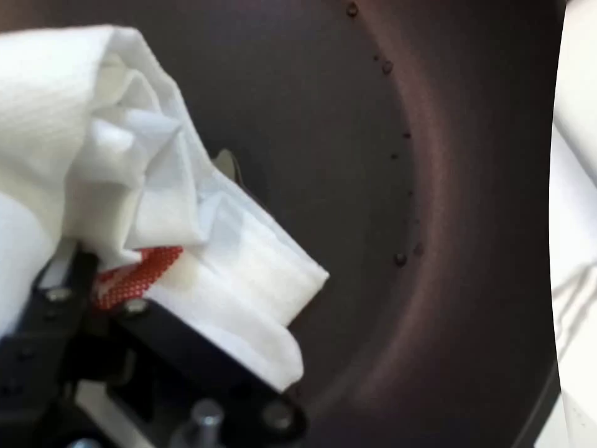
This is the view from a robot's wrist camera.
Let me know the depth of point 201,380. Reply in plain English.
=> It's 92 mm away.
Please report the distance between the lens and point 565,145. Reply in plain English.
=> 174 mm.
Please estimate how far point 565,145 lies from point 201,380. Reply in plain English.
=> They're about 159 mm apart.
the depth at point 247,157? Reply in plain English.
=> Looks like 193 mm.
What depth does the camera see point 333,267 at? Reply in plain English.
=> That's 190 mm.
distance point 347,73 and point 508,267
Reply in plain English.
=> 101 mm or so.
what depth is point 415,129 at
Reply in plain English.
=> Depth: 184 mm.
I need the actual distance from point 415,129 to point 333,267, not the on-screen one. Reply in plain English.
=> Estimated: 65 mm.
